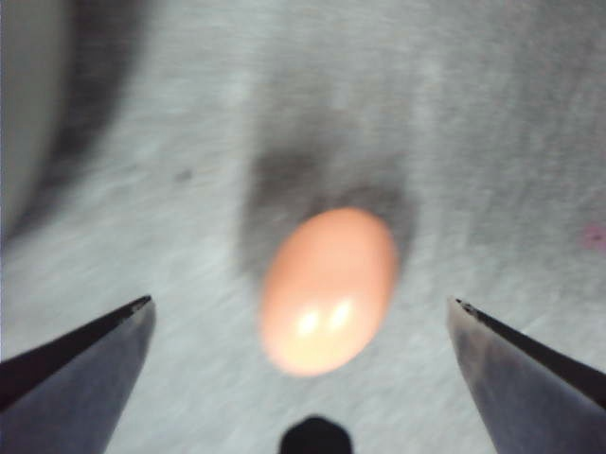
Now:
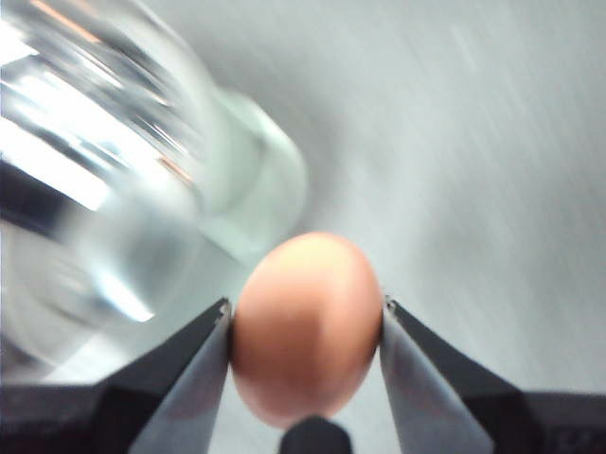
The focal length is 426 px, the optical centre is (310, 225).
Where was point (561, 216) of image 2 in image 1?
out of view
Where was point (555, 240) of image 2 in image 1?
out of view
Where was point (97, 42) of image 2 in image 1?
out of view
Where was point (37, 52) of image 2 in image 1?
out of view
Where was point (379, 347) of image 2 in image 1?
on the gripper
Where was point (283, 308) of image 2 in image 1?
moved
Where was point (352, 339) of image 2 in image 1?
moved
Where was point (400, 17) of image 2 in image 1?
out of view
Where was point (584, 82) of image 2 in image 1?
out of view
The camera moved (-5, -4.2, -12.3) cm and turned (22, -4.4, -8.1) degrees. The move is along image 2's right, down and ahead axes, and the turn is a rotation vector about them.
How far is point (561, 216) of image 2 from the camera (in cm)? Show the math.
Same point in image 1: out of view, so can't triangulate
Estimated depth ≈ 29.5 cm
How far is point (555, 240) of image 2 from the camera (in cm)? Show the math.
Same point in image 1: out of view, so can't triangulate
Estimated depth ≈ 29.1 cm
